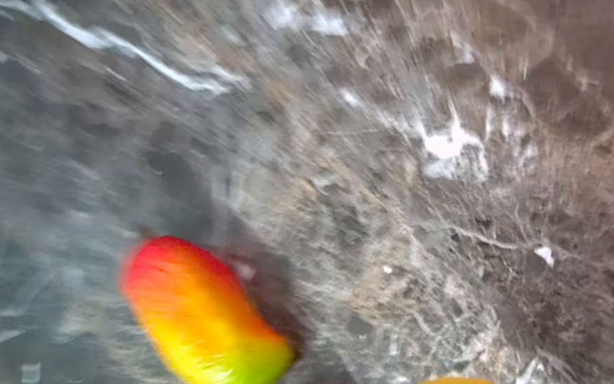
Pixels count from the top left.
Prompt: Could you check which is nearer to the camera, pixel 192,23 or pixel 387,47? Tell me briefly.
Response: Of pixel 192,23 and pixel 387,47, nearest the camera position is pixel 387,47.

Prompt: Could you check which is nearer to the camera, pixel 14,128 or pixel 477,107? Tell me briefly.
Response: Of pixel 14,128 and pixel 477,107, nearest the camera position is pixel 477,107.

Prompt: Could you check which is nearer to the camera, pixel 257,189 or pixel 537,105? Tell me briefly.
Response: Of pixel 257,189 and pixel 537,105, nearest the camera position is pixel 537,105.

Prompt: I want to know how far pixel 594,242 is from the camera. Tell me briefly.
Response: From where the picture was taken, pixel 594,242 is about 17.0 cm away.

